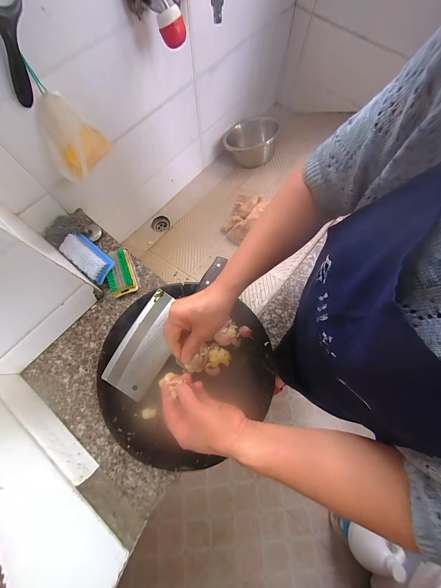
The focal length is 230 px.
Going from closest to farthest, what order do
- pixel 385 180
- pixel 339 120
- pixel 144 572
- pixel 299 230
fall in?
pixel 385 180, pixel 299 230, pixel 339 120, pixel 144 572

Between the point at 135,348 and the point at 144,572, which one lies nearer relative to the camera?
the point at 135,348

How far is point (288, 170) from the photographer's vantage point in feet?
2.35

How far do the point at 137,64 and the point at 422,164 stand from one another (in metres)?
0.56

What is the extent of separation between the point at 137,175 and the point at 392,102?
57.8 cm

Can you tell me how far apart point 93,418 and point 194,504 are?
88.3 cm

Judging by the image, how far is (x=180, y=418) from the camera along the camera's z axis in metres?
0.31

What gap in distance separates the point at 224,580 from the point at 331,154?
139.6cm

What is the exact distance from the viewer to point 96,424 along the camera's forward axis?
16.75 inches

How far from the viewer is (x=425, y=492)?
0.685 ft

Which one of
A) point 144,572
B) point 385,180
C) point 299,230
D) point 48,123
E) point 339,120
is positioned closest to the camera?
point 385,180

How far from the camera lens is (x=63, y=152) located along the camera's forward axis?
422 mm

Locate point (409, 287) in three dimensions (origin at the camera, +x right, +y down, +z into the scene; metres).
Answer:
(0.161, -0.006, 0.196)

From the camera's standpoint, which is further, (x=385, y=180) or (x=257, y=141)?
(x=257, y=141)

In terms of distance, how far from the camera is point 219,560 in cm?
90.2

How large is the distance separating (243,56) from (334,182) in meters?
0.65

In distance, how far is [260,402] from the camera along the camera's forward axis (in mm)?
407

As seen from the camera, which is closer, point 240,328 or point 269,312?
point 240,328

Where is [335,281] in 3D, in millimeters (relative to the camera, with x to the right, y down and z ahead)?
(135, -15, 272)

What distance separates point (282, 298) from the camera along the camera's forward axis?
49.8 centimetres

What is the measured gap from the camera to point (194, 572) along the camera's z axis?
2.925ft

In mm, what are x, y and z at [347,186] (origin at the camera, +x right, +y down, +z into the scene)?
(145, -122, 263)

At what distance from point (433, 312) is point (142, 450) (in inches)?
17.35
